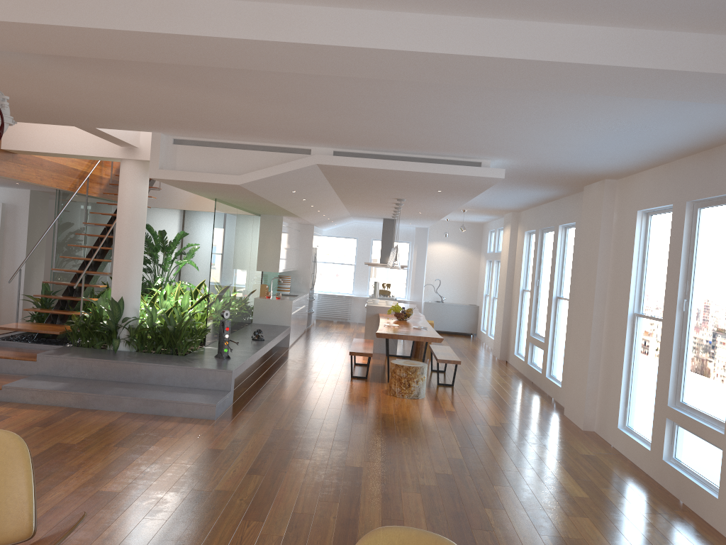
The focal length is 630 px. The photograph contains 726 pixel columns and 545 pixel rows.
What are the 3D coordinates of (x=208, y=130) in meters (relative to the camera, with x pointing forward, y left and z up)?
(5.76, 1.41, 1.29)

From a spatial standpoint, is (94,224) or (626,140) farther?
(94,224)

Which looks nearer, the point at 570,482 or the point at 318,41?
the point at 318,41

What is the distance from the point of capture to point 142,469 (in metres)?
4.58

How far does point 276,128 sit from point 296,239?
742 centimetres

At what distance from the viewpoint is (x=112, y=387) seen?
635cm

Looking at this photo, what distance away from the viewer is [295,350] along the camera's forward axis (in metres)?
10.6

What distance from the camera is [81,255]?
9668 mm

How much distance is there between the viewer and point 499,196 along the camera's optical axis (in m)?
9.09

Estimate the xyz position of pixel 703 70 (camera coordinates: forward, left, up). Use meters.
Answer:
(2.84, -1.54, 0.91)

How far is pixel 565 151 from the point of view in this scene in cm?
537

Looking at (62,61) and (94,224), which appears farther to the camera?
(94,224)

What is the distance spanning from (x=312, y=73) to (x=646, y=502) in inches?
155

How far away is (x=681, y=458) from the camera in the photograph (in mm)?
5024

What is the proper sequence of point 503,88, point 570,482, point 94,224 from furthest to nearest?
1. point 94,224
2. point 570,482
3. point 503,88

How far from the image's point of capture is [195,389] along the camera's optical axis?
21.6 feet

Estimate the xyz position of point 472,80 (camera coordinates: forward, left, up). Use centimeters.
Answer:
(326, -57, 99)

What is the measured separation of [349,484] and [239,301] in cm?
567

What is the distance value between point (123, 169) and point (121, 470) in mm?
3912

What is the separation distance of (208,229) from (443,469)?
7.76 m

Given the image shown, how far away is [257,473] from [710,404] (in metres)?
3.41

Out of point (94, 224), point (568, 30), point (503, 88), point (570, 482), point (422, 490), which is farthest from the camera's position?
point (94, 224)

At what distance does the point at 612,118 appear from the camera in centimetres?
412
